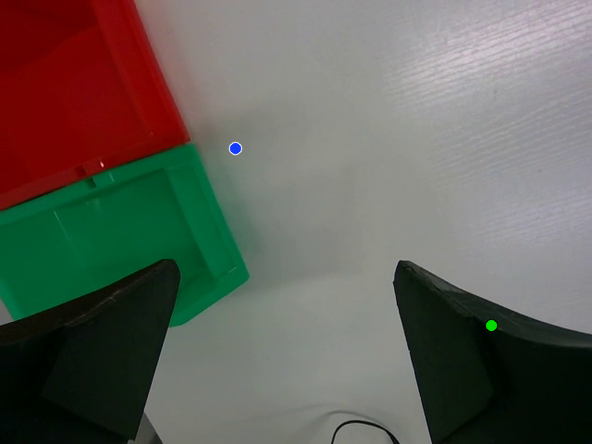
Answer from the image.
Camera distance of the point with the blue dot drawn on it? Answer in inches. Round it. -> 12 inches.
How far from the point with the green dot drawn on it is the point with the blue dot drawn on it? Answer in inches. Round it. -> 10 inches.
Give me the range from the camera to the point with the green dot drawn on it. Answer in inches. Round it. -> 3 inches.
